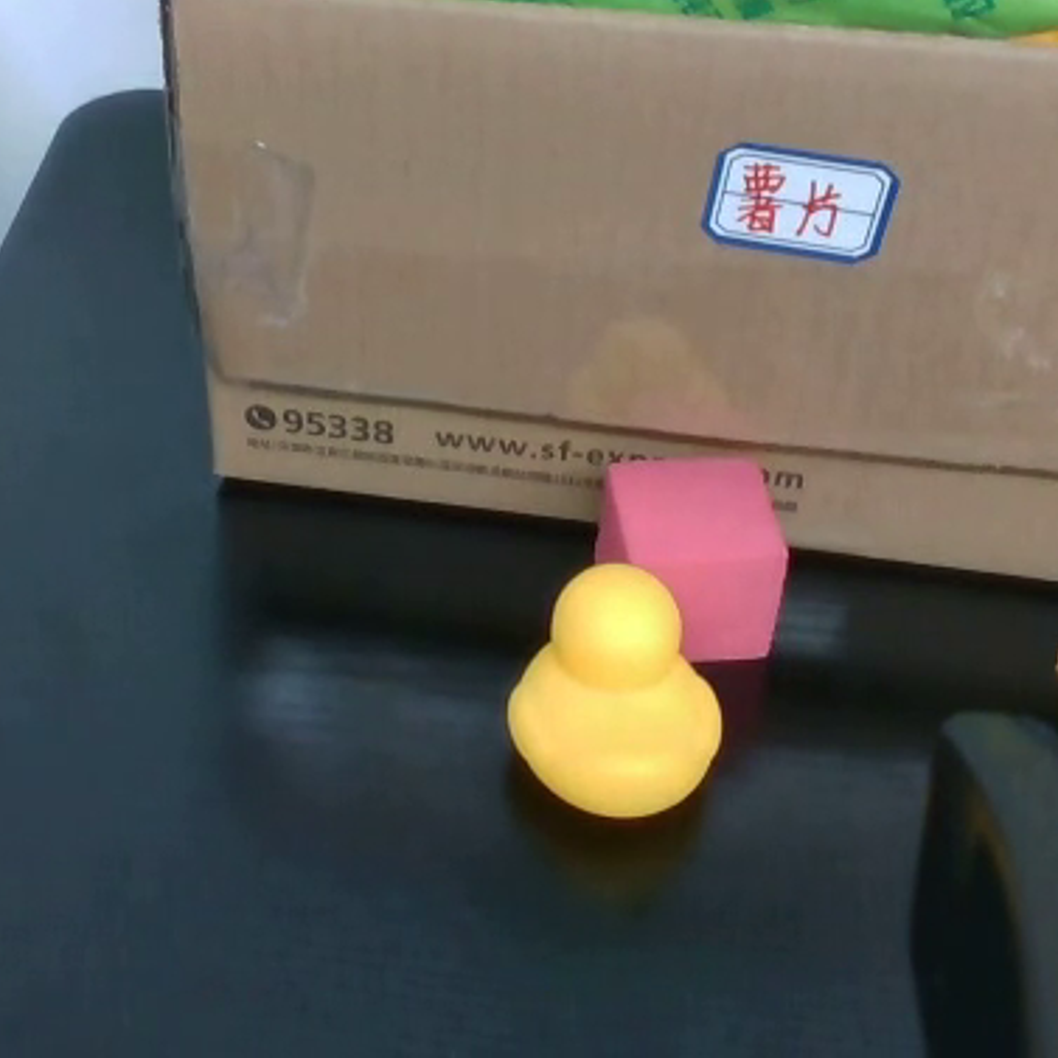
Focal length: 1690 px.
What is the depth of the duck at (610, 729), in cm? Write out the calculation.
Real size ≈ 4.9 cm
Opposite edges: (574, 803), (674, 602)
Size in pixels = √((674 - 574)² + (803 - 602)²) = 225 px
Distance = focal length × real size / size in pixels = 1690 × 4.9 / 225 = 36.8 cm
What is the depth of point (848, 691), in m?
0.40
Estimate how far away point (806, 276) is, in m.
0.37
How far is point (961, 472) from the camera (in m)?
0.40
